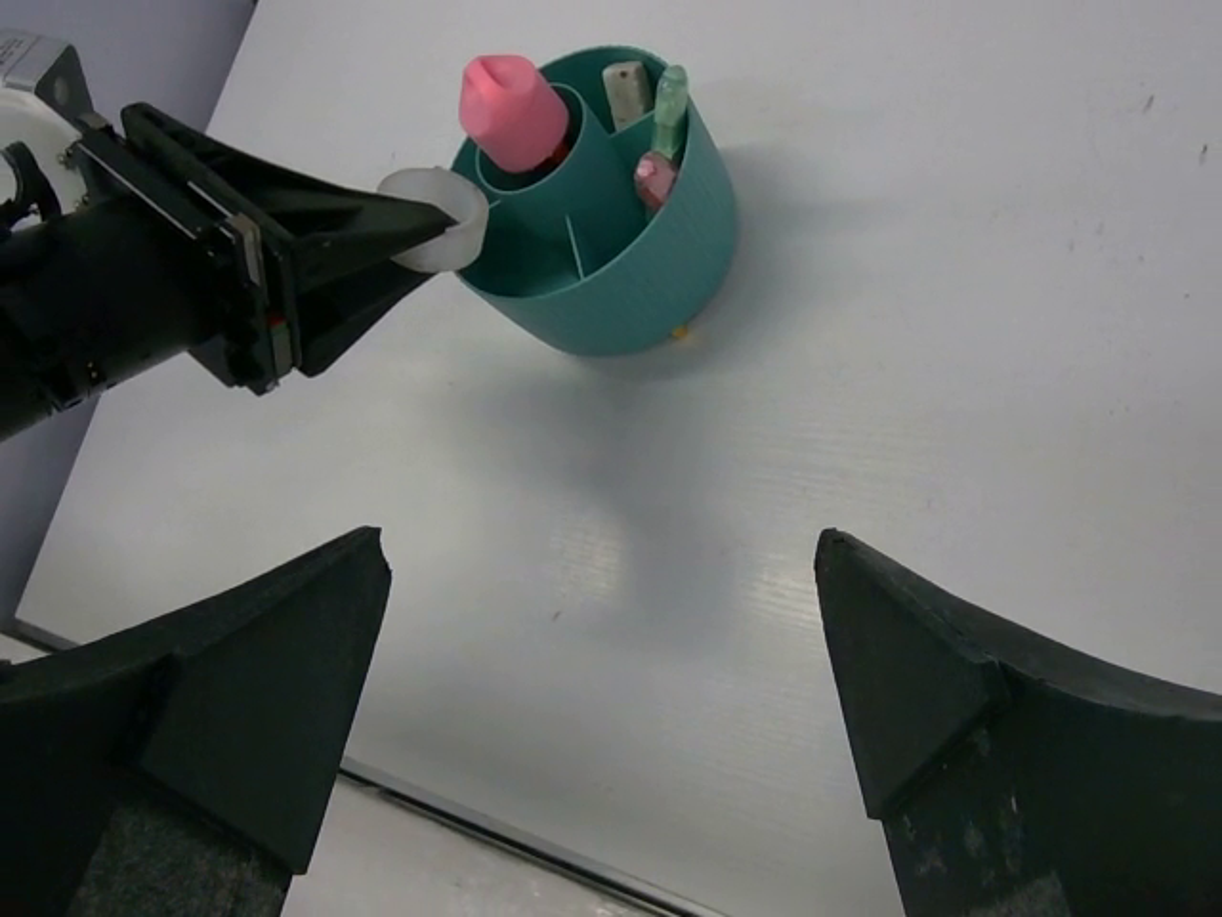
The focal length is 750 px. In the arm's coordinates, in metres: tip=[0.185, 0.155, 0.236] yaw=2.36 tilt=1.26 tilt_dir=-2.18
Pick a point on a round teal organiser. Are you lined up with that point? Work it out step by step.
Round teal organiser: at (600, 277)
Where the gripper would land if it went straight down: (851, 647)
Offset right in the picture ~ -0.077 m
Offset up in the picture ~ 0.160 m
Picture right, in the arm's axes = (cos(yaw), sin(yaw)) = (cos(2.36), sin(2.36)) = (-0.710, 0.704)
Picture up, in the arm's axes = (-sin(yaw), cos(yaw)) = (-0.704, -0.710)
Move = offset right * picture right + offset up * picture up = -0.077 * (-0.710, 0.704) + 0.160 * (-0.704, -0.710) = (-0.058, -0.168) m
Goal = tip + move = (0.185, 0.155) + (-0.058, -0.168) = (0.127, -0.013) m
Distance to move = sqrt((-0.058)**2 + (-0.168)**2) = 0.178 m
Lined up (within 0.02 m)? 0.178 >= 0.02, so no
